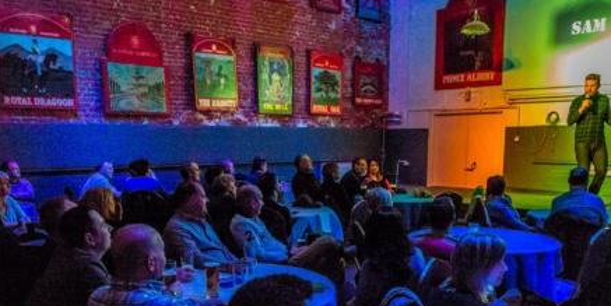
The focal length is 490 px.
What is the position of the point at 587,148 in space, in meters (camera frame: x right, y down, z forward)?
(4.60, -0.07, 7.96)

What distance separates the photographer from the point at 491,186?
4754 mm

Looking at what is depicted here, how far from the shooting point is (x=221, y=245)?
367 cm

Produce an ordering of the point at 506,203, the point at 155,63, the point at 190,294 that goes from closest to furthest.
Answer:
the point at 190,294, the point at 506,203, the point at 155,63

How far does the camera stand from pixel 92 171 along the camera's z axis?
7713 mm

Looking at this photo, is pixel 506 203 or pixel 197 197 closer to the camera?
pixel 197 197

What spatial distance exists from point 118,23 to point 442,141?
24.8ft

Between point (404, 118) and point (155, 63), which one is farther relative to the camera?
point (404, 118)

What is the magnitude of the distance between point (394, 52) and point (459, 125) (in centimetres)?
248

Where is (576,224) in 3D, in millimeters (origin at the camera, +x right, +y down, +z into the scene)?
(2195, 578, 3940)

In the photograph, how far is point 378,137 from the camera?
482 inches

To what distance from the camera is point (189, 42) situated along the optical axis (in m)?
8.80

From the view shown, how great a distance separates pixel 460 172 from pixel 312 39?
459 centimetres

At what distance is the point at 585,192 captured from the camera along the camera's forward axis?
4290 mm

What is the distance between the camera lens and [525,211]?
7824mm

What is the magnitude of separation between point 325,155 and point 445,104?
3.15m

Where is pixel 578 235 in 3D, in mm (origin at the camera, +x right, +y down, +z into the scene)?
(2217, 672, 3957)

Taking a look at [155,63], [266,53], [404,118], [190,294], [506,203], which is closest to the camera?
[190,294]

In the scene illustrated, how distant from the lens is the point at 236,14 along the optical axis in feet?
30.9

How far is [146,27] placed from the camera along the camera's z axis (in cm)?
825

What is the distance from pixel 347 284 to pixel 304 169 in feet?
9.83

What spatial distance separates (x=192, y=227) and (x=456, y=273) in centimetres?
198

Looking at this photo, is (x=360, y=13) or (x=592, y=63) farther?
(x=360, y=13)
